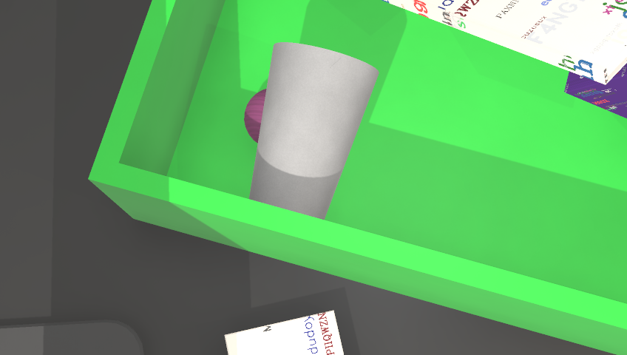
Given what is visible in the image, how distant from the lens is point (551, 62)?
0.441 metres

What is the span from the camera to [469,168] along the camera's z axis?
577 mm

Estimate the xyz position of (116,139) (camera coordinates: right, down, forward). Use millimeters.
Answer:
(-113, -22, 459)

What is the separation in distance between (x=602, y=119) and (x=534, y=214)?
3.54 inches

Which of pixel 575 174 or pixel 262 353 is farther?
pixel 575 174

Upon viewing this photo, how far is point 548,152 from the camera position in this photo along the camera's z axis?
580 millimetres

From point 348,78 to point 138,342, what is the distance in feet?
0.747

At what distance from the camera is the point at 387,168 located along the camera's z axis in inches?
22.70

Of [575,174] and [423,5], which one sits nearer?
[423,5]

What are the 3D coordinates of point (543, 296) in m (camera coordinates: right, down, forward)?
(0.126, 0.065, 0.439)

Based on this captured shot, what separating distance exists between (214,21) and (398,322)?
0.837 feet

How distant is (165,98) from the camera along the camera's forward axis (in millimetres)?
517

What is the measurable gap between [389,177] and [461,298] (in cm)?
11.5

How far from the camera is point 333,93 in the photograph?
1.595 feet

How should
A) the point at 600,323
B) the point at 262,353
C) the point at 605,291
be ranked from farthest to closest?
the point at 605,291, the point at 262,353, the point at 600,323

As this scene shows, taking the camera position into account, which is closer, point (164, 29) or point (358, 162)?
point (164, 29)

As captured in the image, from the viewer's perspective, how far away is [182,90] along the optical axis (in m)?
0.553

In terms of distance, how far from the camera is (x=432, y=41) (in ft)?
1.969

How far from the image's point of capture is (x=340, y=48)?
0.598m

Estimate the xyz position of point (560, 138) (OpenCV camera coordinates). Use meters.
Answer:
(0.180, -0.028, 0.582)

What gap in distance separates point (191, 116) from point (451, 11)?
208mm

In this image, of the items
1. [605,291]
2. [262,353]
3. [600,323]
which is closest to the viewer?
[600,323]

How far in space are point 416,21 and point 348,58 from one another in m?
0.139
